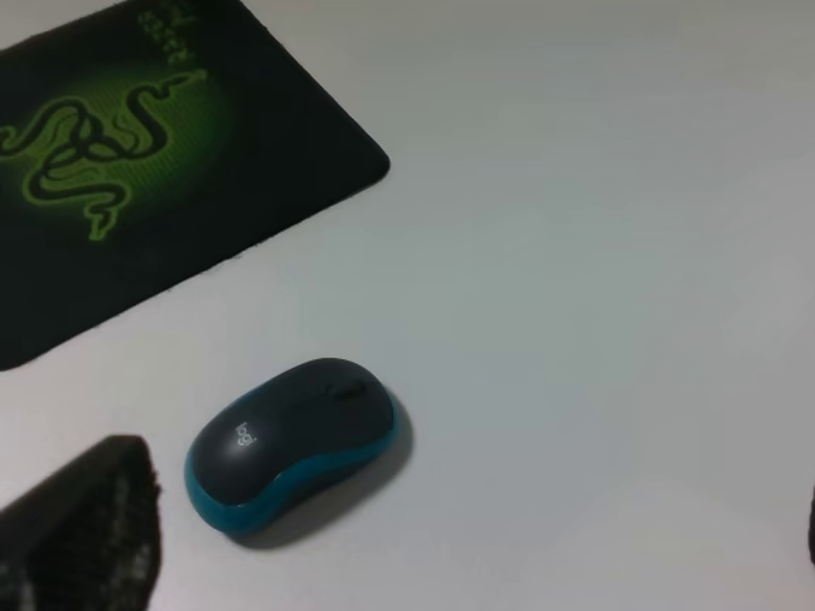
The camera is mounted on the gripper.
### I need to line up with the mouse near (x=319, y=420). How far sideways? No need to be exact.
6 cm left.

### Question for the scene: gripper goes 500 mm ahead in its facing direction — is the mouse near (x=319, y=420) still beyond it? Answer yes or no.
No.

